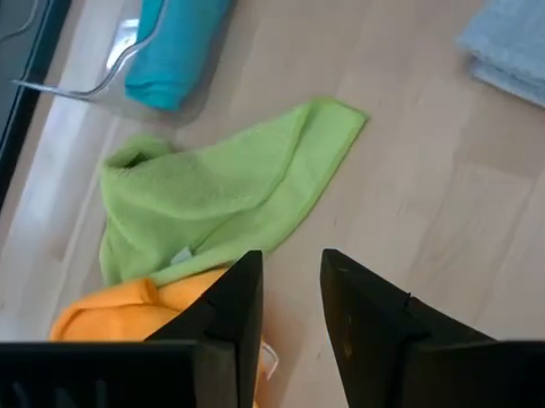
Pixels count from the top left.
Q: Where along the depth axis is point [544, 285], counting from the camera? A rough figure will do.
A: Approximately 0.22 m
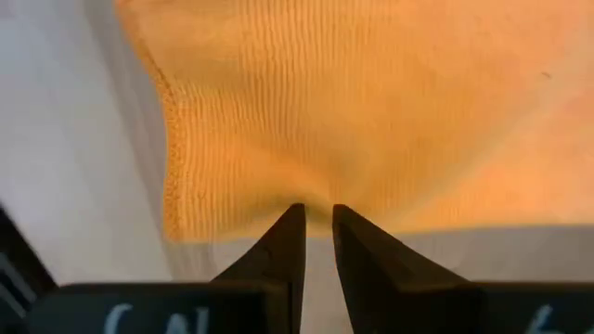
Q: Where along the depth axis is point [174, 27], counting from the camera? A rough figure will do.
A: Approximately 0.09 m
